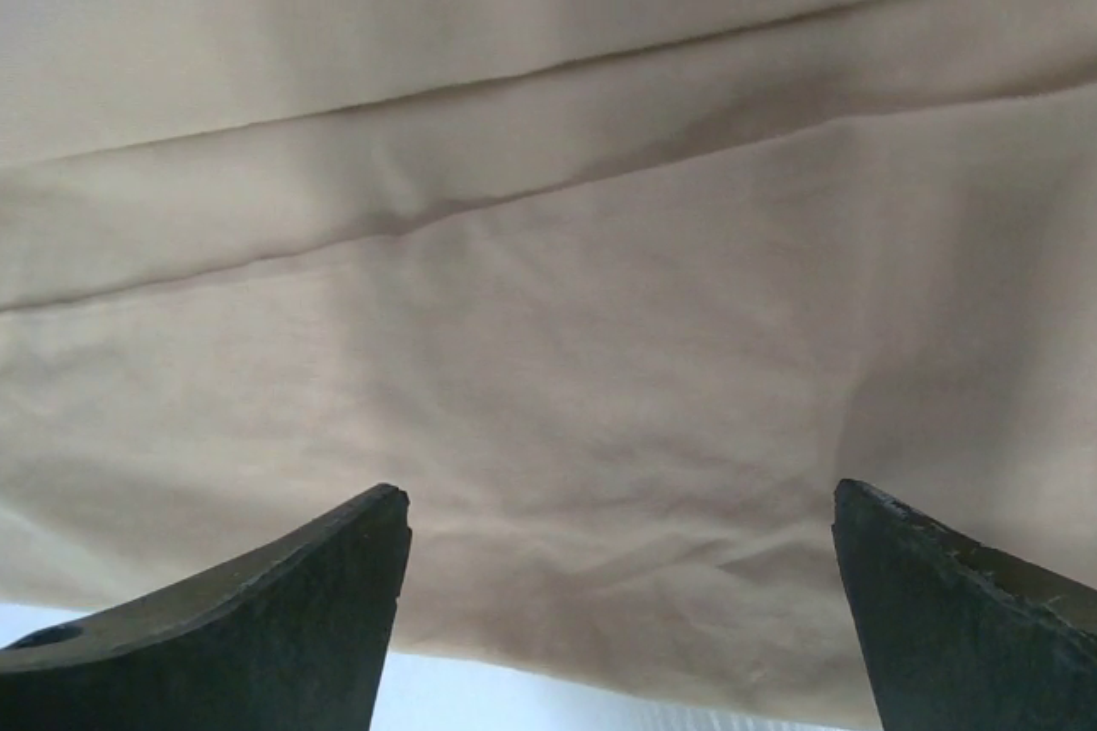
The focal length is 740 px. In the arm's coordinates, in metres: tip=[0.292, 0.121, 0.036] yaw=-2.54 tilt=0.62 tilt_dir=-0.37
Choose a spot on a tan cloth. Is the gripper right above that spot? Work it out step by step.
Tan cloth: at (905, 246)
Going straight down, the gripper lands at: (660, 449)
Gap right in the image: about 0.048 m
Gap up in the image: about 0.050 m
Image right, in the arm's axes = (cos(yaw), sin(yaw)) = (cos(-2.54), sin(-2.54)) = (-0.824, -0.566)
Image up, in the arm's axes = (-sin(yaw), cos(yaw)) = (0.566, -0.824)
Move = gap right * image right + gap up * image up = 0.048 * (-0.824, -0.566) + 0.050 * (0.566, -0.824) = (-0.011, -0.068) m
New position = tip + move = (0.292, 0.121) + (-0.011, -0.068) = (0.281, 0.053) m
Distance to move = sqrt((-0.011)^2 + (-0.068)^2) = 0.069 m
Lined up (within 0.02 m)? 0.069 >= 0.02, so no
